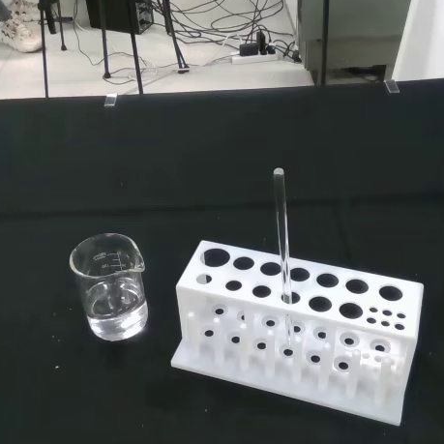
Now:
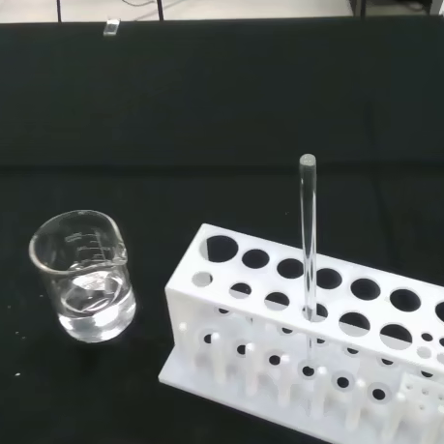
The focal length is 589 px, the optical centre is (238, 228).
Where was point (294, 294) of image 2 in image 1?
[274, 286]
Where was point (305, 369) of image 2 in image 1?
[285, 351]
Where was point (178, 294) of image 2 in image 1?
[186, 289]
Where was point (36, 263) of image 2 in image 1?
[75, 272]
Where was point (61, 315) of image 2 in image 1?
[91, 319]
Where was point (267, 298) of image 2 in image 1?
[254, 290]
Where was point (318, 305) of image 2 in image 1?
[293, 292]
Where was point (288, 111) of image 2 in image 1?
[262, 161]
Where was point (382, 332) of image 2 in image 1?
[341, 308]
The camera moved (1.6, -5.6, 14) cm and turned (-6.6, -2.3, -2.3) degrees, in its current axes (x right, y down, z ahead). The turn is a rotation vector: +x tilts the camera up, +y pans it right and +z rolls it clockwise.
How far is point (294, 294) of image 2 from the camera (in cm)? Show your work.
In image 1: (274, 286)
Lens distortion: small
Corrected for the turn = (274, 286) rotated by (6.6, 2.3, 2.3) degrees = (297, 220)
Shift in y = 220 − 294 = -74 px
Pixels from centre = 220 − 228 = -8 px
Depth = (focal length × move down − pixels from centre × move ahead) / shift = (589 × (-5.6) − (-8) × 14) / (-74) = (-3298.4 − (-112)) / (-74) = -3186.4 / (-74) = 43.1 cm
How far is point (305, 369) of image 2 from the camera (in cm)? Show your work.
In image 1: (285, 351)
Lens distortion: small
Corrected for the turn = (285, 351) rotated by (6.6, 2.3, 2.3) degrees = (304, 284)
Shift in y = 284 − 369 = -85 px
Pixels from centre = 284 − 228 = 56 px
Depth = (focal length × move down − pixels from centre × move ahead) / shift = (589 × (-5.6) − 56 × 14) / (-85) = (-3298.4 − 784) / (-85) = -4082.4 / (-85) = 48.0 cm
